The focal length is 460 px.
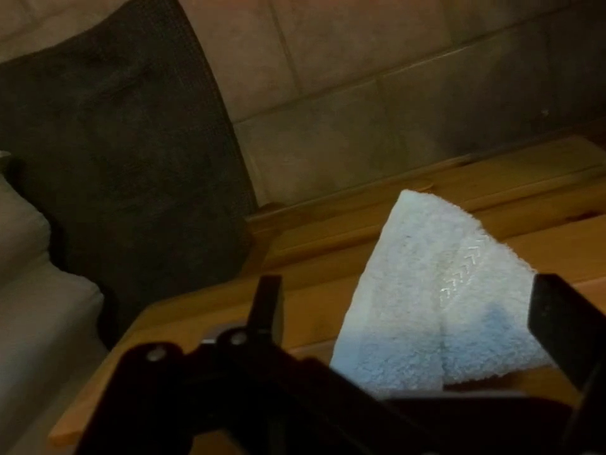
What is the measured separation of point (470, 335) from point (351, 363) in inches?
2.52

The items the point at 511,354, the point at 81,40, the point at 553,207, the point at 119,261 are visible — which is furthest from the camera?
the point at 119,261

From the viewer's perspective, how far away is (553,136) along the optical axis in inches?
32.18

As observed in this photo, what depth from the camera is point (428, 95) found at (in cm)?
86.6

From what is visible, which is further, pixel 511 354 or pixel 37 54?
pixel 37 54

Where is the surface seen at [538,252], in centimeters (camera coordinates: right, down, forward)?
(14.1, 1.5, 27.2)

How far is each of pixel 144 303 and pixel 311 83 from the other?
68.8 centimetres

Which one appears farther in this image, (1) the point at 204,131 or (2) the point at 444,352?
(1) the point at 204,131

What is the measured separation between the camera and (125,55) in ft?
3.047

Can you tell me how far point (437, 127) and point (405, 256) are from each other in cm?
69.2

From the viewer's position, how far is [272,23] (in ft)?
2.826

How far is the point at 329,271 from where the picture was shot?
362 millimetres

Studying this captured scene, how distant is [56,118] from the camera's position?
100.7 cm

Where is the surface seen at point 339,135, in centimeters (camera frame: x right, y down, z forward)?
(7.5, -18.5, 92.9)

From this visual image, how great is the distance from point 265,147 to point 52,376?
0.646m

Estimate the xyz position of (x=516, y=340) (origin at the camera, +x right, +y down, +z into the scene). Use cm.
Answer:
(10.4, 5.5, 22.1)

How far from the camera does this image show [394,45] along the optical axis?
842mm

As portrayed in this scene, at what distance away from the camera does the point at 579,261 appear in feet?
0.823

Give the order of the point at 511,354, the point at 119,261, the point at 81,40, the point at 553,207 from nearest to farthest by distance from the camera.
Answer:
the point at 511,354
the point at 553,207
the point at 81,40
the point at 119,261

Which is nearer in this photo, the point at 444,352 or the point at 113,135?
the point at 444,352

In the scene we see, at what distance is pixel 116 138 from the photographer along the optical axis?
3.300 ft

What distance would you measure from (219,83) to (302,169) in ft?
0.773
